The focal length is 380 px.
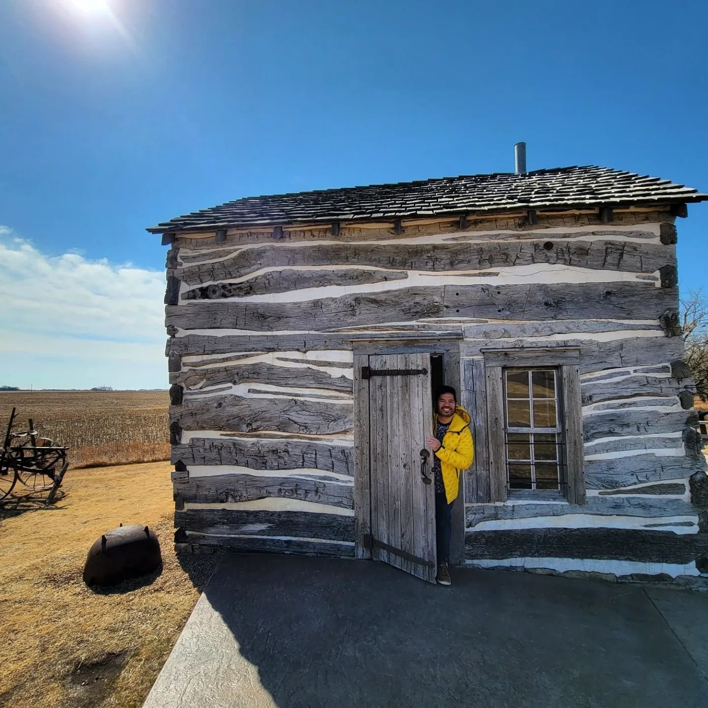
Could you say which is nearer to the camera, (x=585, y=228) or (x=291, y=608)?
(x=291, y=608)

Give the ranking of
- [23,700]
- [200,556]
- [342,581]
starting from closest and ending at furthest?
[23,700] → [342,581] → [200,556]

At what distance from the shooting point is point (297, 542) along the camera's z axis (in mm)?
4820

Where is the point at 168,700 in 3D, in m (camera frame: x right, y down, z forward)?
(-1.35, 2.52, 2.74)

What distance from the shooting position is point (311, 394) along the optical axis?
15.9ft

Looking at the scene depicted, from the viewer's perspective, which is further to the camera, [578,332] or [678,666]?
[578,332]

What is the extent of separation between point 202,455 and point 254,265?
2630 millimetres

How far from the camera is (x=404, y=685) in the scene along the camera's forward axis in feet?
9.24

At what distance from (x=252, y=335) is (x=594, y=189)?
4.87 metres

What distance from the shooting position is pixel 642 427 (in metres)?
4.31

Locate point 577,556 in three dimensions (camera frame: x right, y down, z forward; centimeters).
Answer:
(255, 230, 430)

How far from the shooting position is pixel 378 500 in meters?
4.54

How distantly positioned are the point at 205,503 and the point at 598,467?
4870 millimetres

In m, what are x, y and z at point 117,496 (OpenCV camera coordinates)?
(-5.19, 3.14, 8.30)

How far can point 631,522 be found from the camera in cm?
428

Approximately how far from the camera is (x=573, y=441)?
4352mm

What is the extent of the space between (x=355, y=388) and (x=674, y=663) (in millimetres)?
3689

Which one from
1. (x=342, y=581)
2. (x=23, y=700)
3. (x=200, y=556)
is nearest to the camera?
(x=23, y=700)

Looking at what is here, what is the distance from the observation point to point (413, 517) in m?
4.27

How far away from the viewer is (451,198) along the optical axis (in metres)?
5.30

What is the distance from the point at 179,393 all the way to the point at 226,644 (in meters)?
2.98

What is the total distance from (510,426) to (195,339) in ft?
13.9

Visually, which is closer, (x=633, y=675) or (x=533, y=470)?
(x=633, y=675)
